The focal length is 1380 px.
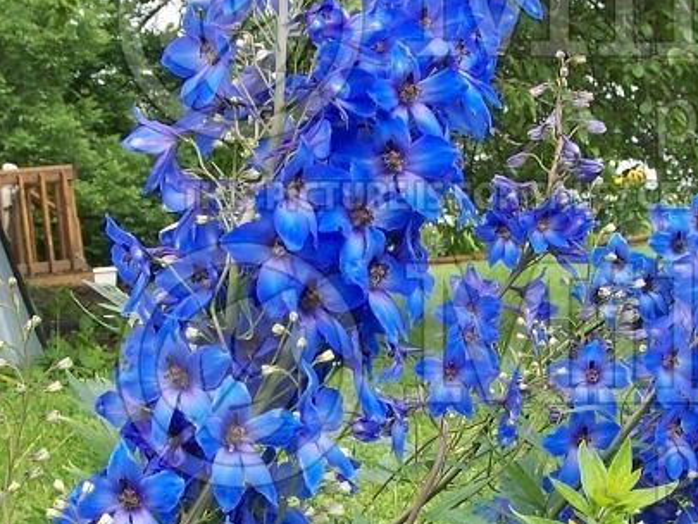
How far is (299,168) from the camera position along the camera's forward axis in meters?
1.29

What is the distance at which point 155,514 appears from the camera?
1.29 meters

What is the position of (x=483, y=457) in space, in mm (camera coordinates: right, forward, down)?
(211, 2158, 307)

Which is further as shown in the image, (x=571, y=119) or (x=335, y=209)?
(x=571, y=119)

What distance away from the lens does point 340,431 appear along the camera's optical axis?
1454 millimetres

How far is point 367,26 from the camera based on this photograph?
1339 millimetres

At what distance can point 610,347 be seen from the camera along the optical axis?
6.42 ft

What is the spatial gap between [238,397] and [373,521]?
111cm

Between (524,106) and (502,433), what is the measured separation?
4136mm

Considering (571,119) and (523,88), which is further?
(523,88)

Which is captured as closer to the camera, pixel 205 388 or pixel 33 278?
pixel 205 388

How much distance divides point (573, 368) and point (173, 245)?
766 millimetres

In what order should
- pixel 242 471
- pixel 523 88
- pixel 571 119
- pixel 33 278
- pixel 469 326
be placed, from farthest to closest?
1. pixel 33 278
2. pixel 523 88
3. pixel 571 119
4. pixel 469 326
5. pixel 242 471

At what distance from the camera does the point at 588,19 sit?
21.5 feet

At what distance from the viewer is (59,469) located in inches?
194

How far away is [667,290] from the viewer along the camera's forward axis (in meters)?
1.92

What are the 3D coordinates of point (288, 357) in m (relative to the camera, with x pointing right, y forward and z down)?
(-0.06, 1.32, 0.09)

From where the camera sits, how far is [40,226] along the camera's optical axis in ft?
41.7

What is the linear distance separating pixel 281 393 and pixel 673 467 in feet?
2.38

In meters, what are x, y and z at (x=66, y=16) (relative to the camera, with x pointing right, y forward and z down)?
(-1.78, 8.81, -1.55)

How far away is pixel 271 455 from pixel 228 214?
234 mm

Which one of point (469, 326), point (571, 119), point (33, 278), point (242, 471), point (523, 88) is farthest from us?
point (33, 278)

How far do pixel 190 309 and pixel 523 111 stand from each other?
16.1ft
